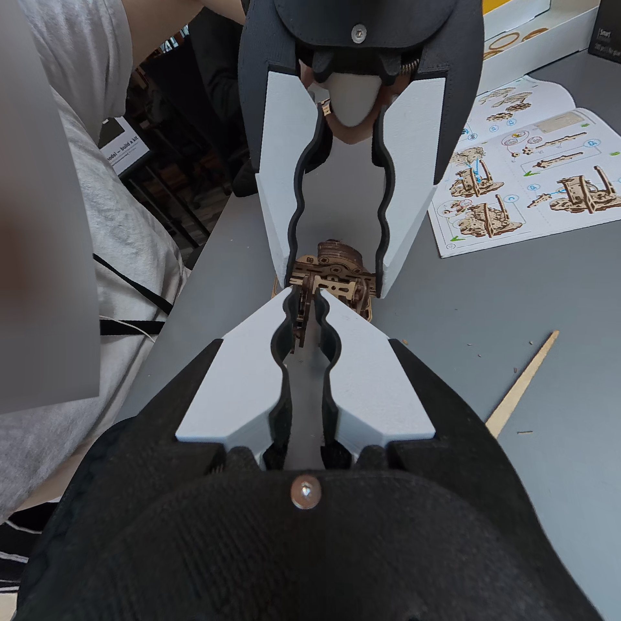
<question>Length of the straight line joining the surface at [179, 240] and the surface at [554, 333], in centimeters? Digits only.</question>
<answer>271</answer>
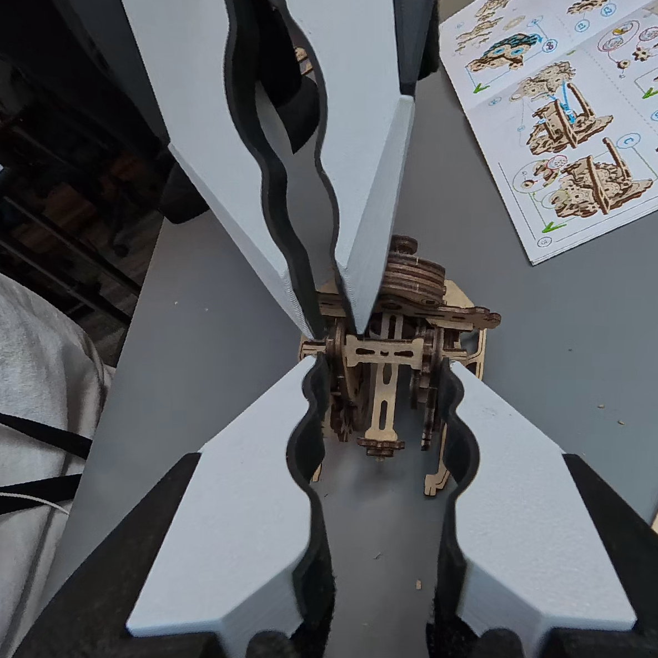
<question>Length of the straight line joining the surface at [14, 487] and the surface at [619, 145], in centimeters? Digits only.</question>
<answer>37</answer>
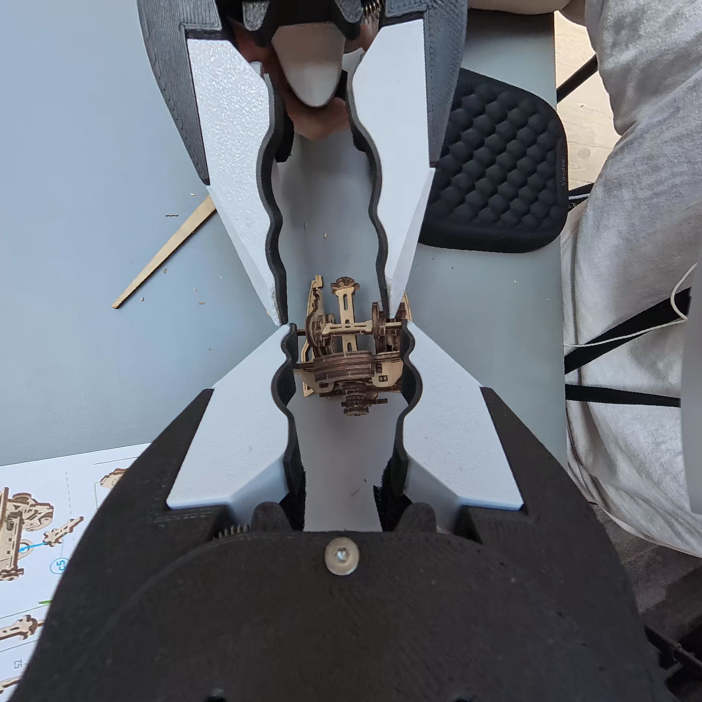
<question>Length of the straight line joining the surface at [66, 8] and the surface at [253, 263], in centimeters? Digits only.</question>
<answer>17</answer>
